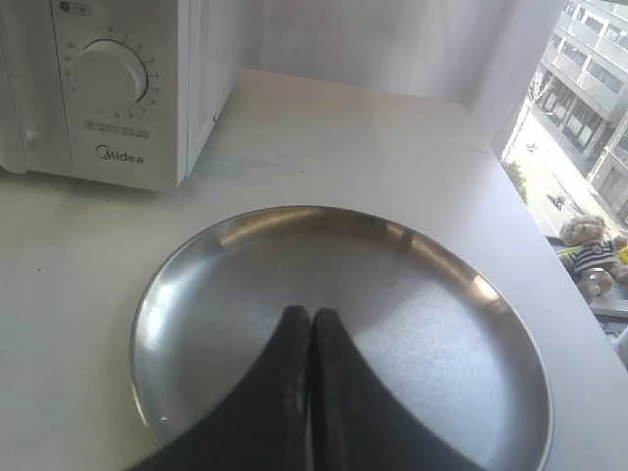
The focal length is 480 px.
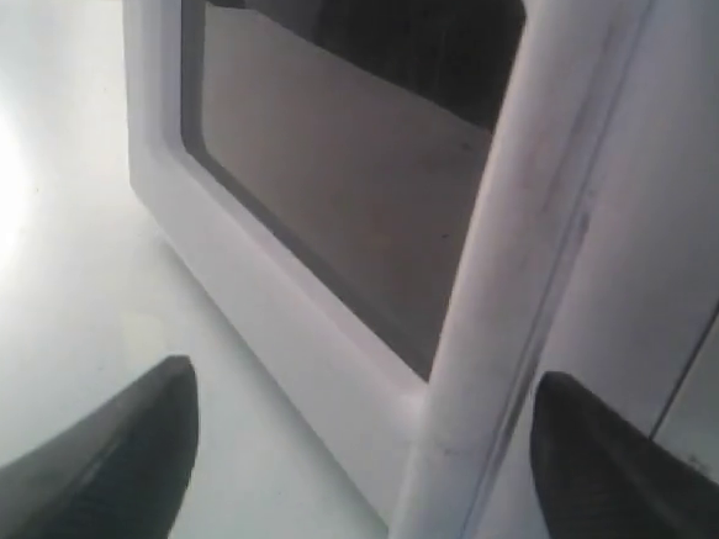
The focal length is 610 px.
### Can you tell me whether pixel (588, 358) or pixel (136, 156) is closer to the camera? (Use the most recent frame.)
pixel (588, 358)

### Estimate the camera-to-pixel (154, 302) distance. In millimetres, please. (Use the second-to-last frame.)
312 mm

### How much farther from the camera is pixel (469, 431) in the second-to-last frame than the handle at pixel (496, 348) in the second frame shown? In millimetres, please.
151 mm

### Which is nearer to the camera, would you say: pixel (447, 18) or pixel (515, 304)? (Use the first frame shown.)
pixel (515, 304)

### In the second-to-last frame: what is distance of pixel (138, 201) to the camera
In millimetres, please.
423 mm

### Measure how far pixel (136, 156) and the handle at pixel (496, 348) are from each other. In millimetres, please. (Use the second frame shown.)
329 mm

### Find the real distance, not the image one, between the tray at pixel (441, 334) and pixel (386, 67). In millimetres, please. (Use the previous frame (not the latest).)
561 mm

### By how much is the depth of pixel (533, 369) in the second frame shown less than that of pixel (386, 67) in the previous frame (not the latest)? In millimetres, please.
661 mm

